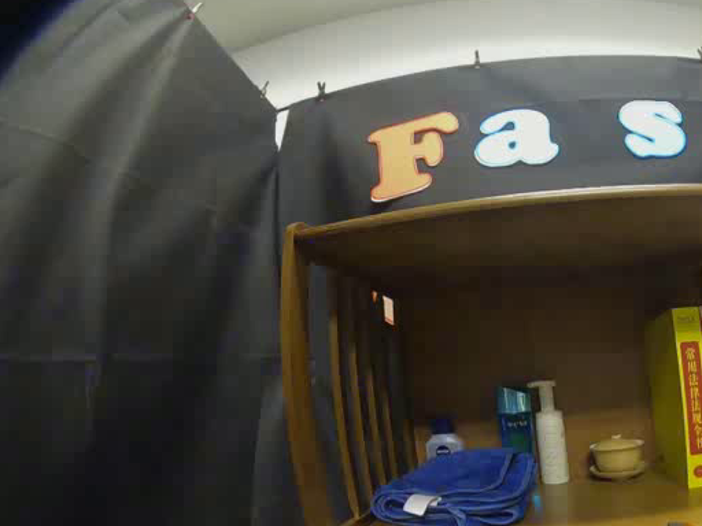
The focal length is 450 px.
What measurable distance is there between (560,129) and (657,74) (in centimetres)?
44.4

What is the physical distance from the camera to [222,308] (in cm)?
109.9

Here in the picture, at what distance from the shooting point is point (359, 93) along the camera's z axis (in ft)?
4.958

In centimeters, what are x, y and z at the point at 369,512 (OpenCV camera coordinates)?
(-0.4, 35.2, 49.2)

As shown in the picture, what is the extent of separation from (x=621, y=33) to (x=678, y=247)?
133.4 centimetres

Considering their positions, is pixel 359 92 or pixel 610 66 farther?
pixel 359 92

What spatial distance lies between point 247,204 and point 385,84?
65.8cm

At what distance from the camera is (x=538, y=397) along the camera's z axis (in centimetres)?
63.6

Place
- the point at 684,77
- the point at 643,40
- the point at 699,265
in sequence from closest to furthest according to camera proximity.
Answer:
the point at 699,265 → the point at 684,77 → the point at 643,40

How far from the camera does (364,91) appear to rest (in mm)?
1510

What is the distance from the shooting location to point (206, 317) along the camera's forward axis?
1.041m

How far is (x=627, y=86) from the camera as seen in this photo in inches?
44.18

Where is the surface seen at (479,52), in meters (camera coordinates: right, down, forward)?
(0.344, -0.888, 1.431)

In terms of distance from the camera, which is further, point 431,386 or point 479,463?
point 431,386

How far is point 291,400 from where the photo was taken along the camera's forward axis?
0.445 meters

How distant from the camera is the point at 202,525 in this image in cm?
75.5

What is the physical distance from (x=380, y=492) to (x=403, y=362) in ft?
1.021

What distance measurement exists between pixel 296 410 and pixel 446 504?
207 millimetres

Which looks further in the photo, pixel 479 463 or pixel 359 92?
pixel 359 92

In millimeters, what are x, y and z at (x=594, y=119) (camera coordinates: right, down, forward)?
(634, -514, 1116)

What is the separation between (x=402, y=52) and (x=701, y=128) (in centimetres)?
111.0

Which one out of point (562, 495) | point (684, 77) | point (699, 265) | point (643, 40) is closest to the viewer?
point (562, 495)

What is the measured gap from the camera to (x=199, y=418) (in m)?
0.899
